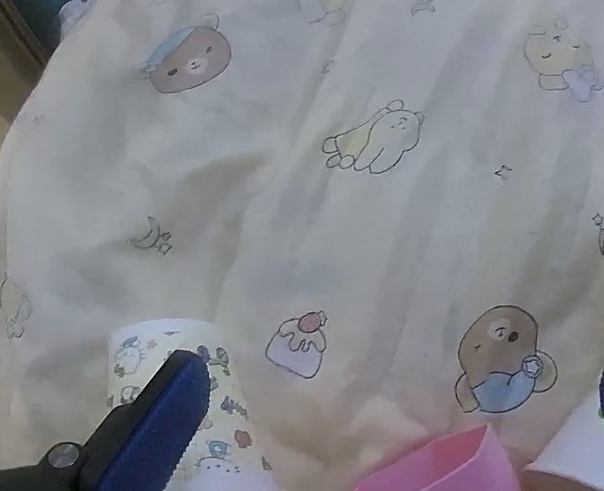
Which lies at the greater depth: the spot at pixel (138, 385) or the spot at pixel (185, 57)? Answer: the spot at pixel (185, 57)
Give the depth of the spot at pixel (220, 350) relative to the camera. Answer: 17.5 cm
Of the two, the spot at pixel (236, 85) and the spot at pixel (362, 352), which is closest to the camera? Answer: the spot at pixel (362, 352)
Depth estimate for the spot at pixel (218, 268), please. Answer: 21.5 cm
